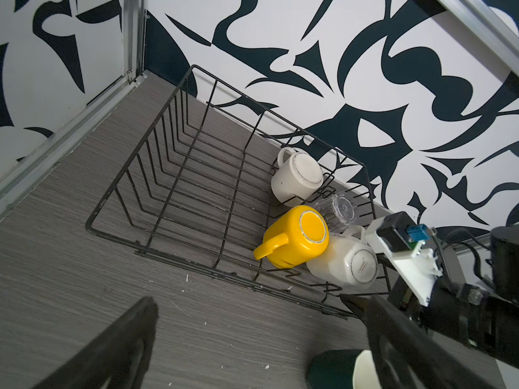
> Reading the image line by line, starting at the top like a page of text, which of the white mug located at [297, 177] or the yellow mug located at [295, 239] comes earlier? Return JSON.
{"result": "the white mug"}
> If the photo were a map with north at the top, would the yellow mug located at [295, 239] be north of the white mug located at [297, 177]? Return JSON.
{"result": "no"}
